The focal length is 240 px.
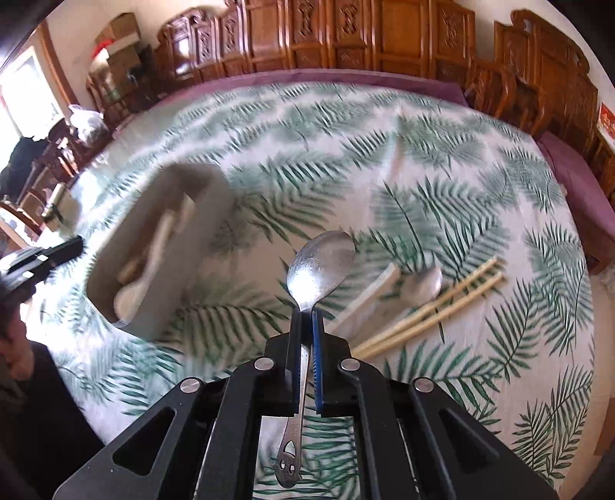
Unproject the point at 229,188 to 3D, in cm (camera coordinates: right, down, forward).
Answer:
(-9.1, -8.4, 26.1)

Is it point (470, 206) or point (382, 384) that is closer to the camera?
point (382, 384)

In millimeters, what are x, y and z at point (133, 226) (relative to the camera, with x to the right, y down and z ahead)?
(-226, -44, 249)

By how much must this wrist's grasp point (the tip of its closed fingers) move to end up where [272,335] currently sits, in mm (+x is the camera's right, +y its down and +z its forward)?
(-30, 28, 65)

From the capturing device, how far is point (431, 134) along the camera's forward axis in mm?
317

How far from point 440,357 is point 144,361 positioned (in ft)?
0.93

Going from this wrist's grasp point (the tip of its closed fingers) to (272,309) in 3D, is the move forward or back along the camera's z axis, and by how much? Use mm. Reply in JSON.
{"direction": "forward", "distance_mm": 76}

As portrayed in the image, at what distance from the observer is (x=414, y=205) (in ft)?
0.80

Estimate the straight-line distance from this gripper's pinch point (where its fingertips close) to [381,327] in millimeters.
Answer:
84

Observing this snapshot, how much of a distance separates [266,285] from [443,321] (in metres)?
0.17

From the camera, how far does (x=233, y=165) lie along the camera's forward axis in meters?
0.33

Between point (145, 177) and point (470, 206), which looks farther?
point (145, 177)

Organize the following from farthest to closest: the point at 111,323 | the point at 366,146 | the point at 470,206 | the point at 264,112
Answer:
the point at 264,112 > the point at 366,146 > the point at 470,206 > the point at 111,323

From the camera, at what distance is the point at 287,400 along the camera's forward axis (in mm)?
67

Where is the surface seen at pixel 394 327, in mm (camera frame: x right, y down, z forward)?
(73, 56, 182)

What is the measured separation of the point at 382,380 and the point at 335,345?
29 millimetres

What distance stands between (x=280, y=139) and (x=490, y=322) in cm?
37.8

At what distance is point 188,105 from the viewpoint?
1.875ft

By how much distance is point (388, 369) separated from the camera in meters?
0.17

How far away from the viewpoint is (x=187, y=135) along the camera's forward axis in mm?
430

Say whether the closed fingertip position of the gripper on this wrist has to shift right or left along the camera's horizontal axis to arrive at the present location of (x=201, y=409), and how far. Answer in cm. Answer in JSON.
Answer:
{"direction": "left", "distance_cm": 3.4}

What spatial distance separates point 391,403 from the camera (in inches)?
2.28

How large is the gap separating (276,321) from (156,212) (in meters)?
0.23

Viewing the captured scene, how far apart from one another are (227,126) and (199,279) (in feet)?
1.13

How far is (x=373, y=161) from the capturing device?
0.948 ft

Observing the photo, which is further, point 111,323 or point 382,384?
point 111,323

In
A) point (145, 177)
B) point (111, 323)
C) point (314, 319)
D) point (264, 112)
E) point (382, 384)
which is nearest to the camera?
point (382, 384)
